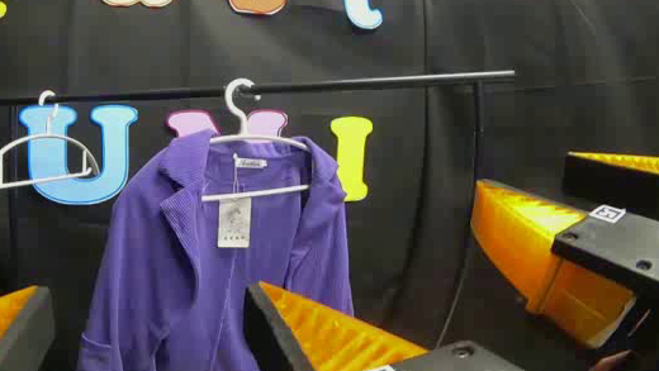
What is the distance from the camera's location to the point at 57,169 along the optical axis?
917 mm

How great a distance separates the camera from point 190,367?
2.190 ft

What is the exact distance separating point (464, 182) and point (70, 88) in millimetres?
1314

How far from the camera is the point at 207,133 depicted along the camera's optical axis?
22.50 inches

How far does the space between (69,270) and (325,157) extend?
0.840 m

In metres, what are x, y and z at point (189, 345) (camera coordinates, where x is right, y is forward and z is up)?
(-0.210, 0.645, -0.330)

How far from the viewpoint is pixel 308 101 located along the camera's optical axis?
1222 millimetres

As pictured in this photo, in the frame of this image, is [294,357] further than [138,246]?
No

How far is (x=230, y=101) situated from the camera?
0.594 m

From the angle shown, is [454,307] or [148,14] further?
[454,307]

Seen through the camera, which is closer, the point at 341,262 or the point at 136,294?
the point at 136,294

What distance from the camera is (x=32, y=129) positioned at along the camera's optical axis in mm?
861

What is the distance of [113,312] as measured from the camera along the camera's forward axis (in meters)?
0.519

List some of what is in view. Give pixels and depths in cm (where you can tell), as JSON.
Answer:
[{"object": "white hanger", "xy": [247, 136]}, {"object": "purple jacket", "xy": [214, 274], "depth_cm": 65.9}]

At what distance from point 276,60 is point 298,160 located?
624 millimetres

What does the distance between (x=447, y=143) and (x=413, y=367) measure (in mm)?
1372

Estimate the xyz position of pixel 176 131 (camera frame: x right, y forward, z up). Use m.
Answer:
(-0.423, 1.057, 0.170)

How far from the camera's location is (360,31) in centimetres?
127.8
